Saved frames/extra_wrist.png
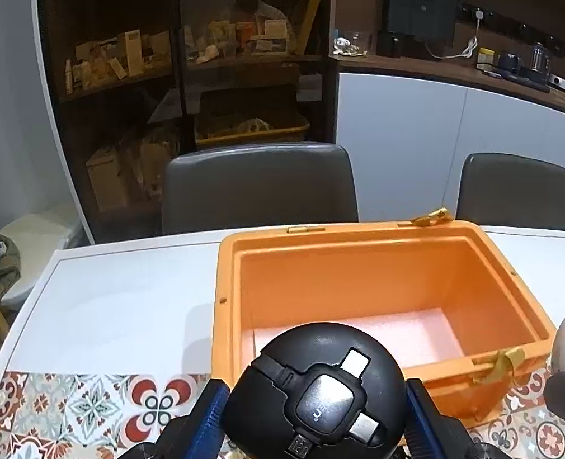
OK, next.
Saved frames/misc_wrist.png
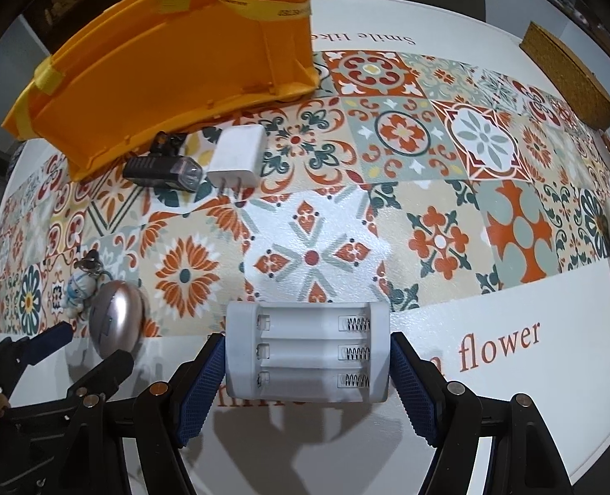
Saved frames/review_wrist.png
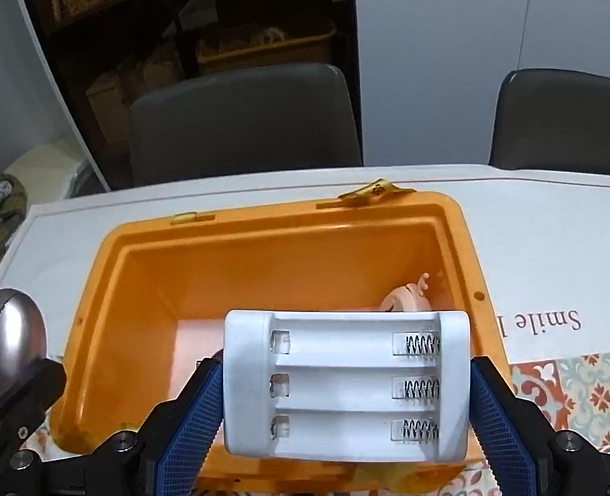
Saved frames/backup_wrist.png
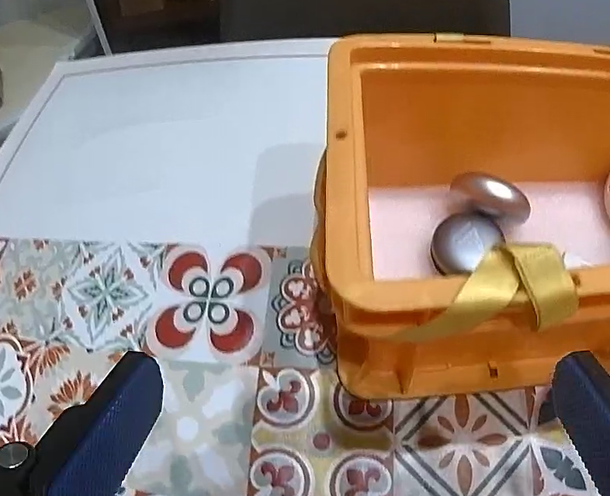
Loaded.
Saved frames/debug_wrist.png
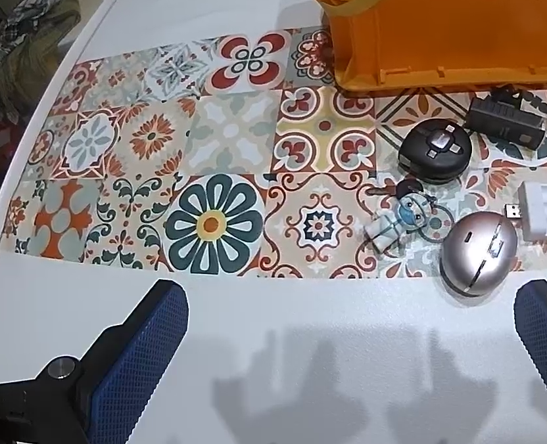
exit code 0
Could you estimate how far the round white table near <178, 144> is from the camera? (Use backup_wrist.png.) 18.3 in.
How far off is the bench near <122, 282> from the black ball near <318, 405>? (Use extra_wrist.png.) 20.5 in.
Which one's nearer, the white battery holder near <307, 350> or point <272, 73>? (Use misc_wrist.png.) The white battery holder near <307, 350>.
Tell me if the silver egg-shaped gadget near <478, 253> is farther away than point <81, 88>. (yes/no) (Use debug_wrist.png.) No.
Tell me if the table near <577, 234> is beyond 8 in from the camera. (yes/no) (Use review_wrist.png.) Yes.
